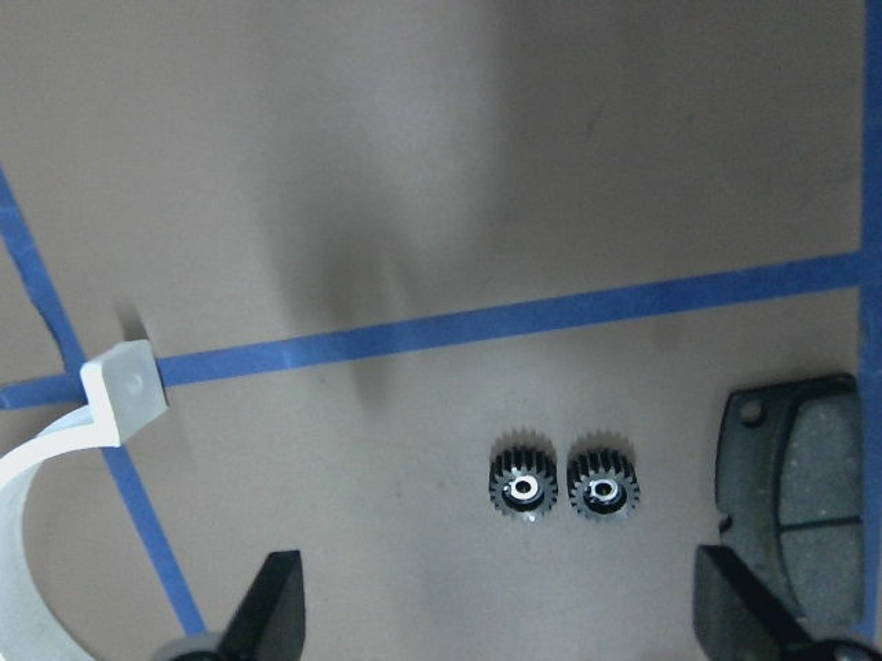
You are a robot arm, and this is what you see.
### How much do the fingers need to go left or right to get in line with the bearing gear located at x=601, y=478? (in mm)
Just about 35 mm to the right.

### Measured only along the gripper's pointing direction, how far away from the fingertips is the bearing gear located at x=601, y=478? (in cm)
Close to 3.5 cm.

